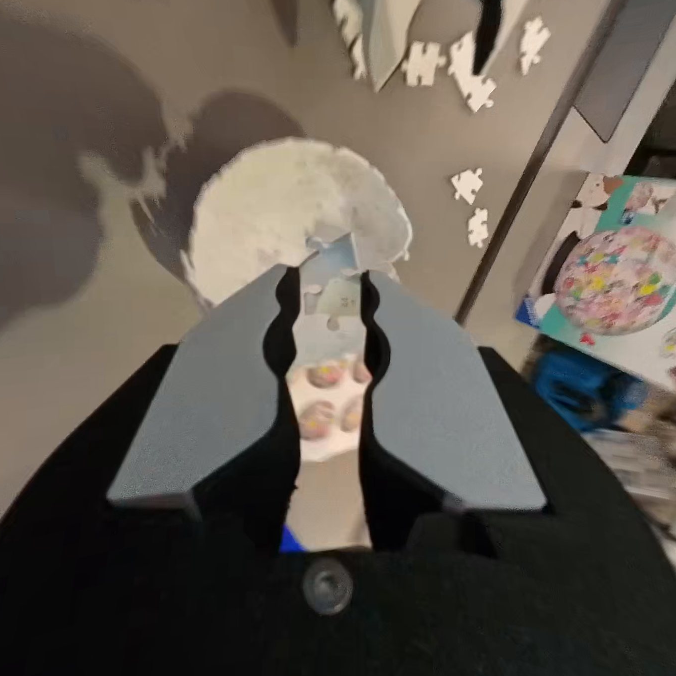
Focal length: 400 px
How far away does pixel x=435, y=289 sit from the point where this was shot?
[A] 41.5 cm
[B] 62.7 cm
A
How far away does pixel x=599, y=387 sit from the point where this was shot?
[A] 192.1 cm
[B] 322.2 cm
A
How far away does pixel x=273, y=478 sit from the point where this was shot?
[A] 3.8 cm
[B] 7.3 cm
B
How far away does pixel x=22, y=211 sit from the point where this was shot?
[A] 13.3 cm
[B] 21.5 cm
B
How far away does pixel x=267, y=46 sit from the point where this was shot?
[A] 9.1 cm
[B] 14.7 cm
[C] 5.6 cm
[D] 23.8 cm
D
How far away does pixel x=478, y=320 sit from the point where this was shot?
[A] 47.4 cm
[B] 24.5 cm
A
